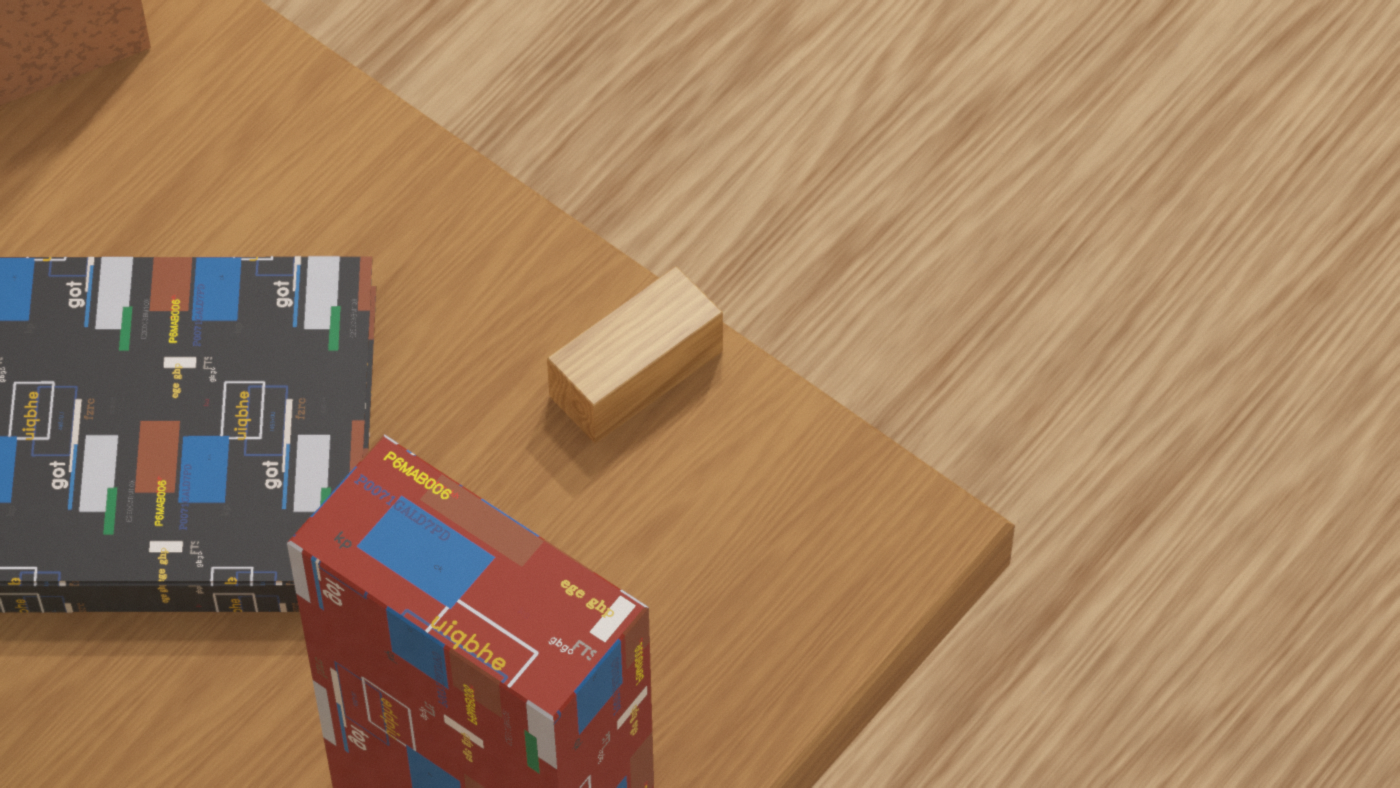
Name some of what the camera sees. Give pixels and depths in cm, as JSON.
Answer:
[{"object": "block", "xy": [635, 354], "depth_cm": 128.9}]

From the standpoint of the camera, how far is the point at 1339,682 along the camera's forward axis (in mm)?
2145

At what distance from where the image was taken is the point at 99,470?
4.182 feet

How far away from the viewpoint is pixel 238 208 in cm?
134.7

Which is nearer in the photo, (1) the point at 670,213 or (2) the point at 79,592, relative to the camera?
(2) the point at 79,592

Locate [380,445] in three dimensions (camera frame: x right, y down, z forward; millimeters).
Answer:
(-86, 14, 1100)

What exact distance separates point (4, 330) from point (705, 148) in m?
1.048

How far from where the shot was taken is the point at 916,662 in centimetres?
128.6

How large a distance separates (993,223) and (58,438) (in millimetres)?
1080

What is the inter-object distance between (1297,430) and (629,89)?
42.8 cm

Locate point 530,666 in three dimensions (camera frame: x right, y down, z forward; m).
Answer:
(-0.044, 0.071, 1.066)

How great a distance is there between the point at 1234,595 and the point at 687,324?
3.056 ft

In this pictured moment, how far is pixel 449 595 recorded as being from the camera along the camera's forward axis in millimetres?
1077

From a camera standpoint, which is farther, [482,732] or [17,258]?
[17,258]

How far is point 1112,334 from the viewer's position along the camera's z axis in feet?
7.397

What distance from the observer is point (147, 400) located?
1.288 m

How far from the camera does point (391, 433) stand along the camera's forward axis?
51.29 inches

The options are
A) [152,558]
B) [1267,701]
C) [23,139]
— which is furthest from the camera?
[1267,701]
